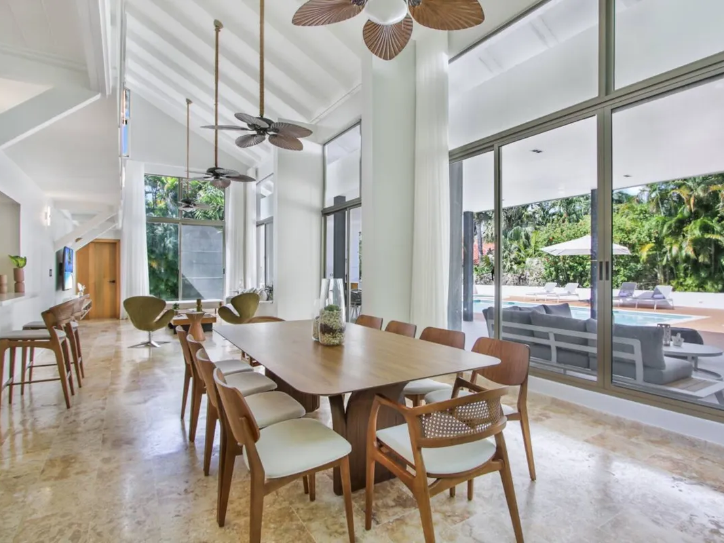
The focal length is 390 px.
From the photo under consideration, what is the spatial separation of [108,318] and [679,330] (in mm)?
10852

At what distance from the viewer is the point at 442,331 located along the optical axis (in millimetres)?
2644

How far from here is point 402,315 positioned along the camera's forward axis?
4511mm

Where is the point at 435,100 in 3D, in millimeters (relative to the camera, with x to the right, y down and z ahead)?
(794, -1842, 4176)

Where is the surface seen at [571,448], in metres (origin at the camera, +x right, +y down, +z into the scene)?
(1.35, 1.14, 2.46)

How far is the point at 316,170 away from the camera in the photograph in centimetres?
703

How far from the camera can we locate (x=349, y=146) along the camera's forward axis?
21.2 ft

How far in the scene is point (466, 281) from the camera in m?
4.30

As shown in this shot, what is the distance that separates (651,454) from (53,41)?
442cm

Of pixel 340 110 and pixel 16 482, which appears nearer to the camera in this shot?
pixel 16 482

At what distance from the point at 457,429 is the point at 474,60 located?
4.05 meters

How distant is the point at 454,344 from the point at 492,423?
1063 mm

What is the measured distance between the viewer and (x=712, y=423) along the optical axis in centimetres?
241

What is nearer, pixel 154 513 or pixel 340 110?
pixel 154 513

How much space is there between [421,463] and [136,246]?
9512mm

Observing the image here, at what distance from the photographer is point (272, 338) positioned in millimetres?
2616

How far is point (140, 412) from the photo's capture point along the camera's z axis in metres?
3.27

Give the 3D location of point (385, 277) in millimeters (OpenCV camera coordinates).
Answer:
(268, 72, 4410)

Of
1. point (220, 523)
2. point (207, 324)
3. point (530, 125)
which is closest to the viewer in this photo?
point (220, 523)

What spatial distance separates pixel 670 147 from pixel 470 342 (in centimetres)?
253

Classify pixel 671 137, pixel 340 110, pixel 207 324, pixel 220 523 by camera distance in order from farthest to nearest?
pixel 207 324, pixel 340 110, pixel 671 137, pixel 220 523

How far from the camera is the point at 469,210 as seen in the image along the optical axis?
4.26 metres

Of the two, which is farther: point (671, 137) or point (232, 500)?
point (671, 137)
